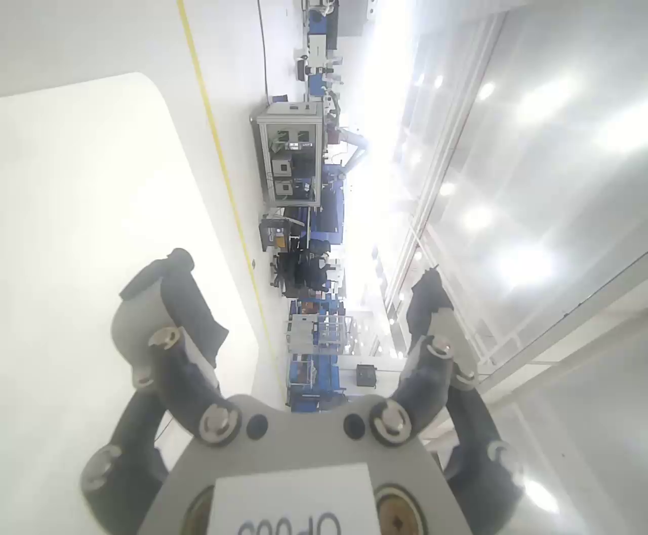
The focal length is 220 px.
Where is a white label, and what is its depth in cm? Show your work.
Pixel: (329, 500)
Edges: (213, 499), (374, 499)
Span in pixels = 374 - 213 = 161 px
Real span ~ 3.8 cm
Distance = focal length * real span / span in pixels = 220 * 3.8 / 161 = 5.2 cm
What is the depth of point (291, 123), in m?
2.629
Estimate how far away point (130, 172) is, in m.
0.324
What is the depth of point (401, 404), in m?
0.073
